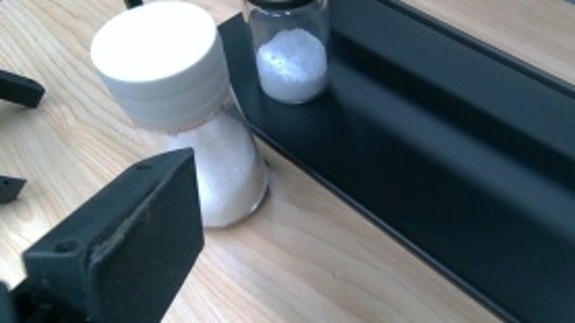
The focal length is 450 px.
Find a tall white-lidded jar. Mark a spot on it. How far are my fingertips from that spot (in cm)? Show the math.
Where the fingertips would meet: at (388, 161), depth ≈ 11.2 cm
Tall white-lidded jar: at (158, 46), depth ≈ 20.1 cm
Forward = object depth - fingertip depth = 20.1 - 11.2 = 8.9 cm
Right of the fingertips ≈ -9.6 cm
Down from the fingertips ≈ -4.6 cm
Straight-line distance = √(forward² + right² + down²) = √(8.9² + (-9.6)² + (-4.6)²) = 13.9 cm
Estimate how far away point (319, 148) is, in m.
0.326
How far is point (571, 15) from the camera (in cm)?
44.6
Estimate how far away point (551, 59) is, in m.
0.404
